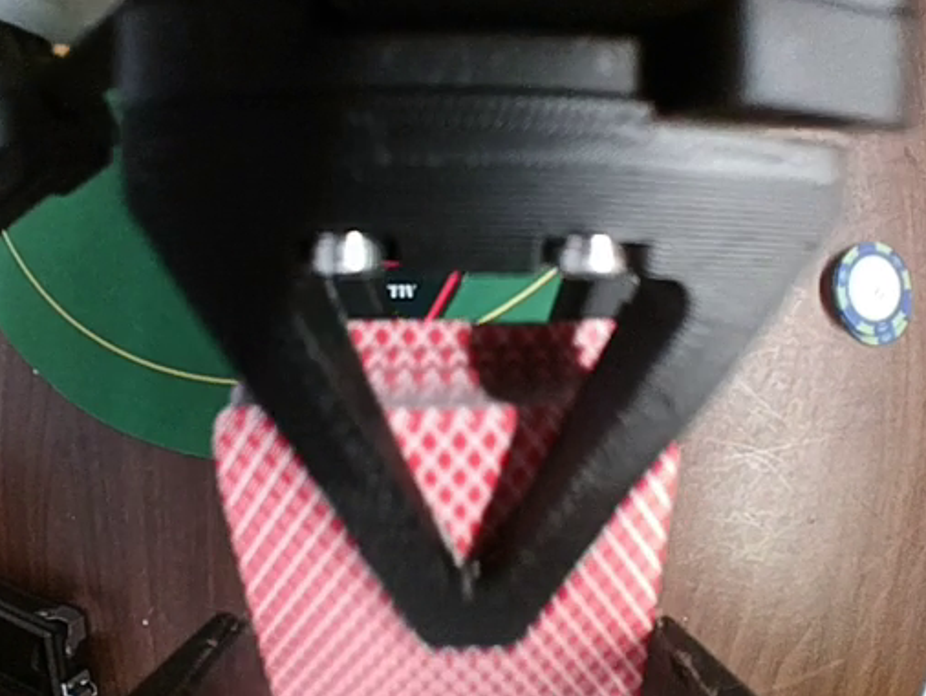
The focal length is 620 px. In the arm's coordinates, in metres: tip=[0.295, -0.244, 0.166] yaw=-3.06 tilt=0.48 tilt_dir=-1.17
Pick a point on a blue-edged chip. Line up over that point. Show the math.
Blue-edged chip: at (870, 282)
Going straight down, the gripper lands at: (443, 652)
Error right in the image ≈ 0.158 m
Error up in the image ≈ 0.079 m
Image right, in the arm's axes = (cos(yaw), sin(yaw)) = (cos(-3.06), sin(-3.06)) = (-0.997, -0.082)
Image up, in the arm's axes = (-sin(yaw), cos(yaw)) = (0.082, -0.997)
Move = error right × image right + error up × image up = 0.158 × (-0.997, -0.082) + 0.079 × (0.082, -0.997) = (-0.151, -0.092) m
Goal = tip + move = (0.295, -0.244) + (-0.151, -0.092) = (0.144, -0.336) m
Length of the move = √((-0.151)² + (-0.092)²) = 0.177 m
Already lined up (within 0.02 m)? 0.177 ≥ 0.02, so no
